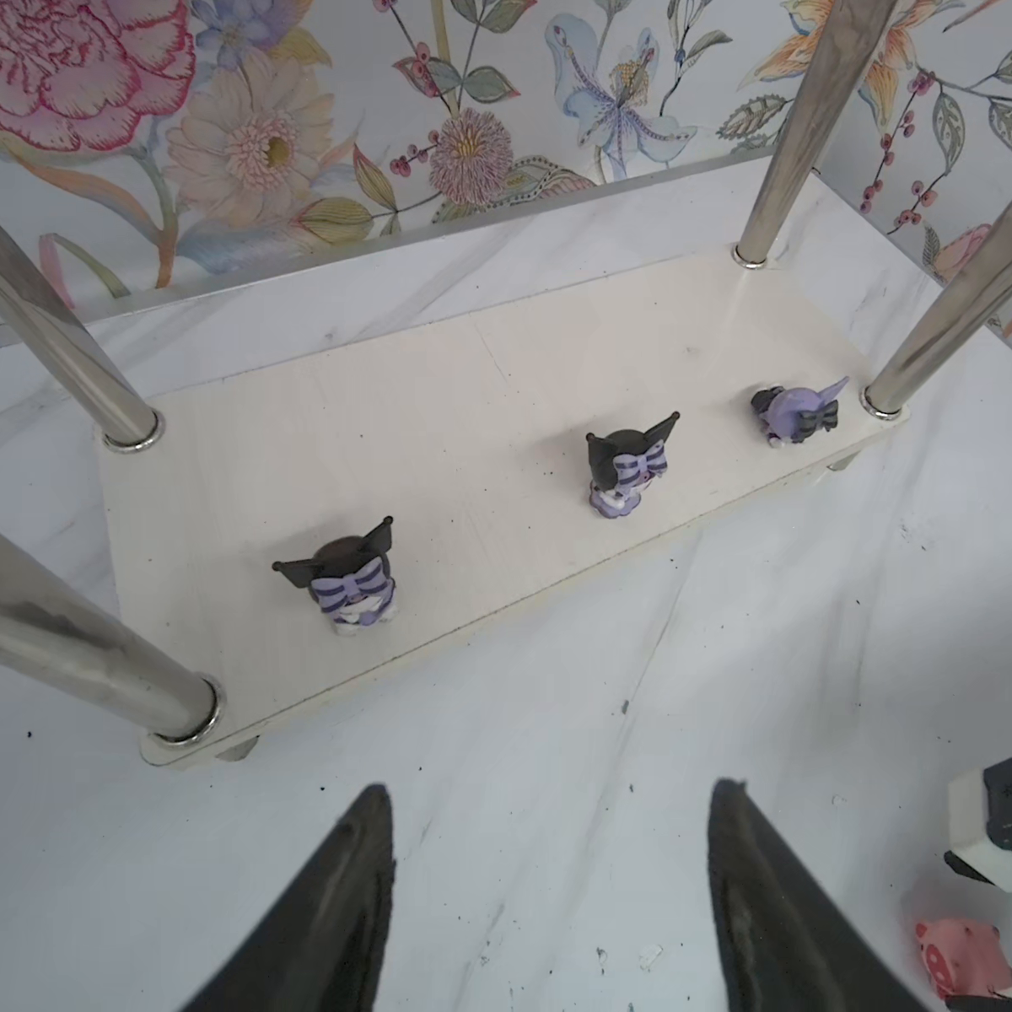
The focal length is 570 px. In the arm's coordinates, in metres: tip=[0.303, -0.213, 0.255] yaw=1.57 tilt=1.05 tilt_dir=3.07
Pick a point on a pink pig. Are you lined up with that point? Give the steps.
Pink pig: at (958, 943)
Where the gripper would land, going straight down: (489, 866)
Gap right in the image ≈ 0.234 m
Gap up in the image ≈ -0.031 m
Image right, in the arm's axes = (cos(yaw), sin(yaw)) = (cos(1.57), sin(1.57)) = (0.001, 1.000)
Image up, in the arm's axes = (-sin(yaw), cos(yaw)) = (-1.000, 0.001)
Move = gap right × image right + gap up × image up = 0.234 × (0.001, 1.000) + (-0.031) × (-1.000, 0.001) = (0.031, 0.234) m
Goal = tip + move = (0.303, -0.213) + (0.031, 0.234) = (0.334, 0.021) m
Length of the move = √(0.031² + 0.234²) = 0.236 m
Lined up (within 0.02 m)? 0.236 ≥ 0.02, so no
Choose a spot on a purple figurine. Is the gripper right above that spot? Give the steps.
Purple figurine: at (345, 578)
Where the gripper would land, going straight down: (489, 866)
Gap right in the image ≈ -0.072 m
Gap up in the image ≈ 0.098 m
Image right, in the arm's axes = (cos(yaw), sin(yaw)) = (cos(1.57), sin(1.57)) = (0.001, 1.000)
Image up, in the arm's axes = (-sin(yaw), cos(yaw)) = (-1.000, 0.001)
Move = gap right × image right + gap up × image up = -0.072 × (0.001, 1.000) + 0.098 × (-1.000, 0.001) = (-0.098, -0.072) m
Goal = tip + move = (0.303, -0.213) + (-0.098, -0.072) = (0.205, -0.285) m
Length of the move = √((-0.098)² + (-0.072)²) = 0.122 m
Lined up (within 0.02 m)? 0.122 ≥ 0.02, so no
